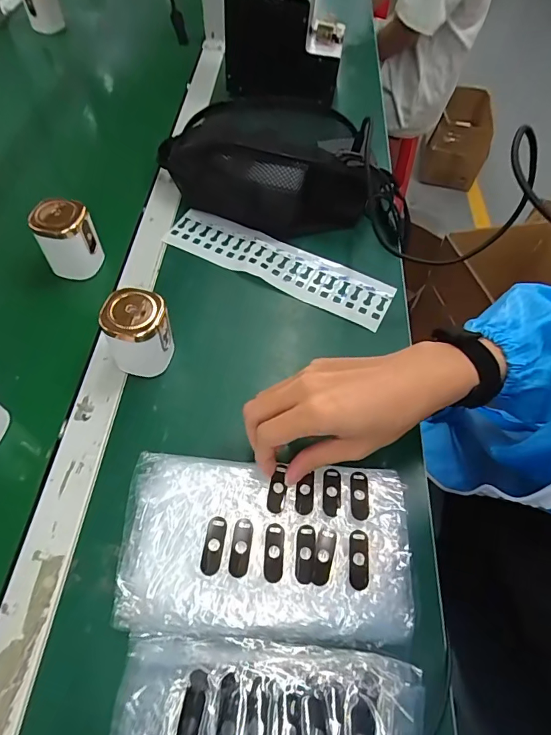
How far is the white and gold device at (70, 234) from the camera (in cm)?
48.2
